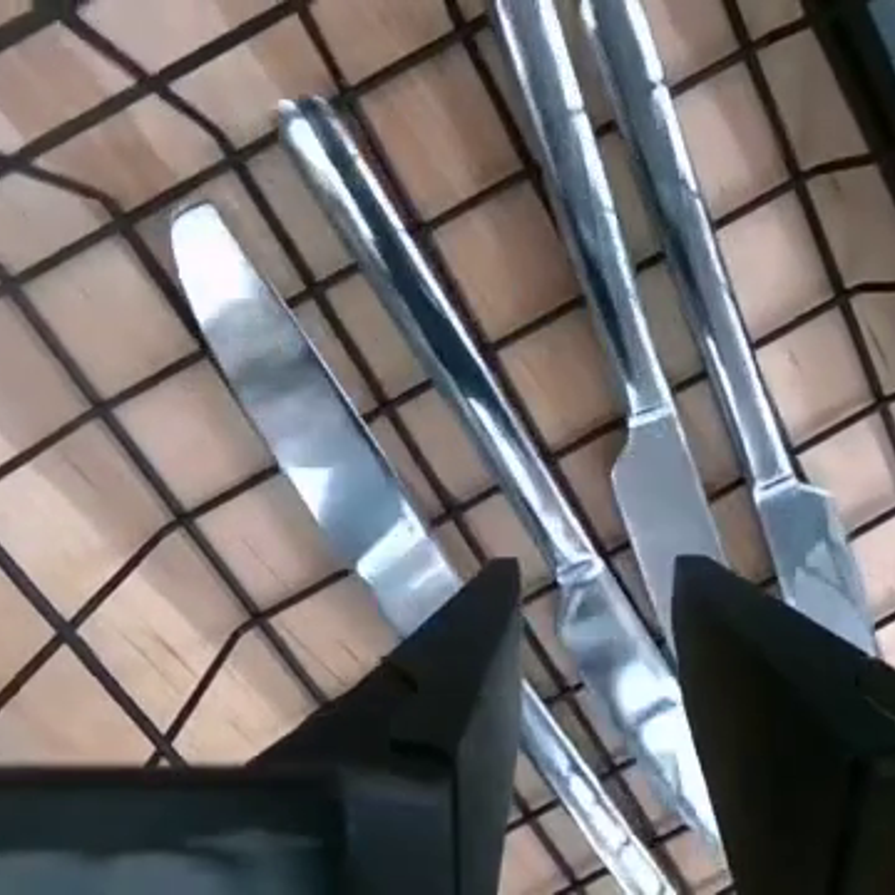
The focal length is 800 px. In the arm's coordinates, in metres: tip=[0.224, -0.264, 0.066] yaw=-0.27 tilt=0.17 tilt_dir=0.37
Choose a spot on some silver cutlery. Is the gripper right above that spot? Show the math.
Silver cutlery: at (443, 374)
Where the gripper would land: (536, 451)
Gap right in the picture ≈ -0.019 m
Gap up in the picture ≈ 0.017 m
Picture right, in the arm's axes = (cos(yaw), sin(yaw)) = (cos(-0.27), sin(-0.27)) = (0.964, -0.267)
Picture up, in the arm's axes = (-sin(yaw), cos(yaw)) = (0.267, 0.964)
Move = gap right × picture right + gap up × picture up = -0.019 × (0.964, -0.267) + 0.017 × (0.267, 0.964) = (-0.014, 0.021) m
Target = tip + move = (0.224, -0.264) + (-0.014, 0.021) = (0.210, -0.243) m
Distance to move = √((-0.014)² + 0.021²) = 0.025 m
Lined up (within 0.02 m)? 0.025 ≥ 0.02, so no
